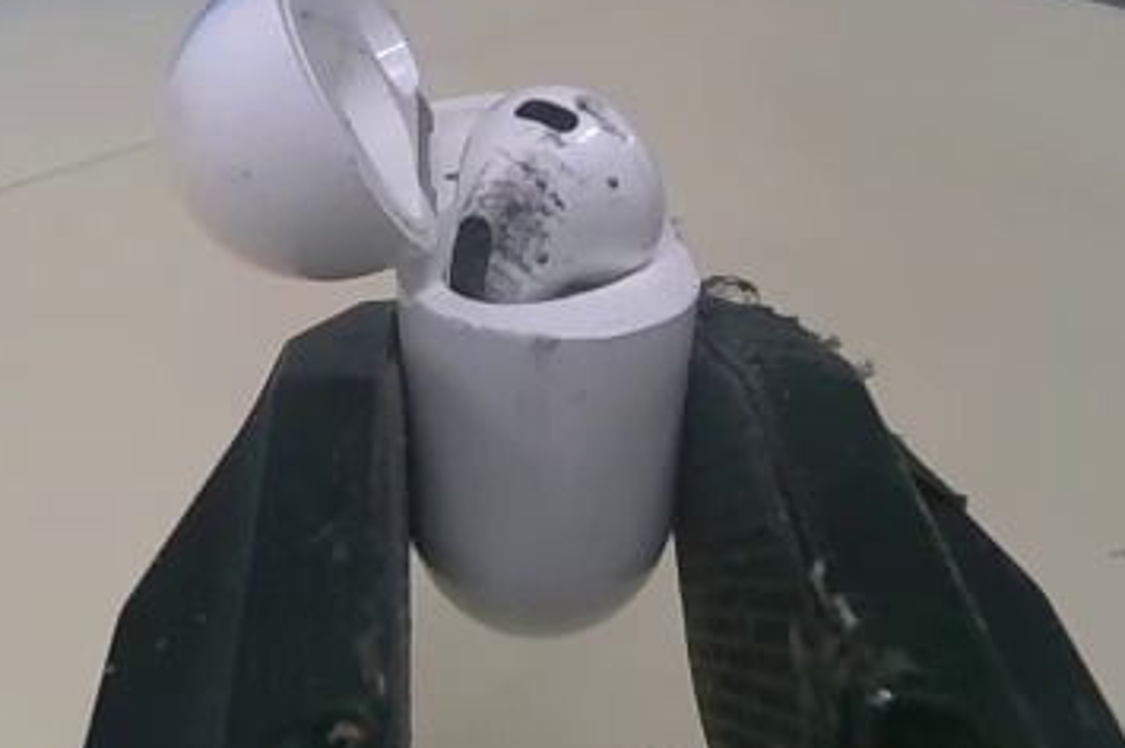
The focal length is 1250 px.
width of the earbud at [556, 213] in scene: 14 millimeters.
